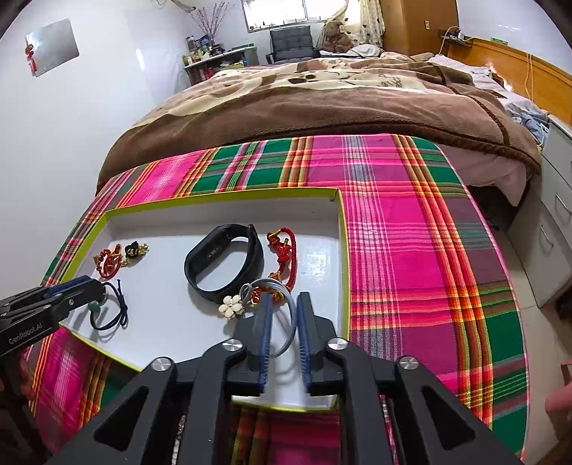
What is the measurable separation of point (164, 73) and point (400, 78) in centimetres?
210.7

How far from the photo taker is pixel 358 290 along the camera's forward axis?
0.150 metres

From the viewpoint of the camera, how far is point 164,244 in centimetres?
21.2

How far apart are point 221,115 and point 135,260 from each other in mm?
597

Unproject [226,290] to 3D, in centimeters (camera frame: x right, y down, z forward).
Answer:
(-4.0, 3.8, 14.8)

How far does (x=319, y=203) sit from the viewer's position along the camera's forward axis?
0.601ft

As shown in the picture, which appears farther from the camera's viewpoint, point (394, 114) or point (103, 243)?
point (394, 114)

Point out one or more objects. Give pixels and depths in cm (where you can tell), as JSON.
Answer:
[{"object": "black wristband", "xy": [224, 262], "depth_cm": 18.3}, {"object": "white flower", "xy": [232, 306], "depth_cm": 13.7}, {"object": "red cord bracelet", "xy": [284, 252]}]

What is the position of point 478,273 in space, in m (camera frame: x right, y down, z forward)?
(0.151, 0.030, 0.133)

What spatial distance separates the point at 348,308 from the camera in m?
0.110

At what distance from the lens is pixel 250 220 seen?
0.668 feet

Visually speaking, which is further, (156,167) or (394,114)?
(394,114)

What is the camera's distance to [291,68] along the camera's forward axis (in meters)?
1.064

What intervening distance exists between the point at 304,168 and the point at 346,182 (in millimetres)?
54

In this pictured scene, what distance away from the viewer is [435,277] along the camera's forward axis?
142 mm

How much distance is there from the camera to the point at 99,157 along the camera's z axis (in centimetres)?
116.6

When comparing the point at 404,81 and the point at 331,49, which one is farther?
the point at 331,49

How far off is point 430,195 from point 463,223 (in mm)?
45
